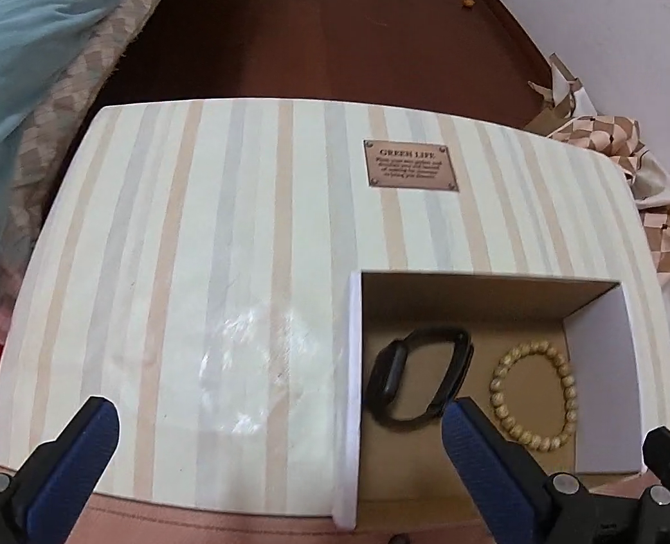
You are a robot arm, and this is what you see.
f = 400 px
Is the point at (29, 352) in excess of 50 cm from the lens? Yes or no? No.
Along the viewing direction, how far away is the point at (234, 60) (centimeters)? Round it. Roughly 104 cm.
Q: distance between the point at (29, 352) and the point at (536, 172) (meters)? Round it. The distance is about 0.45 m.
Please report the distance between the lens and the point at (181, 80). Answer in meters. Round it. It's roughly 0.99 m from the lens.
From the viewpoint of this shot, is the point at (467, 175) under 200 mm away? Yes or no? No.
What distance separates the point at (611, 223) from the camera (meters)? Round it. 0.31 m from the camera.
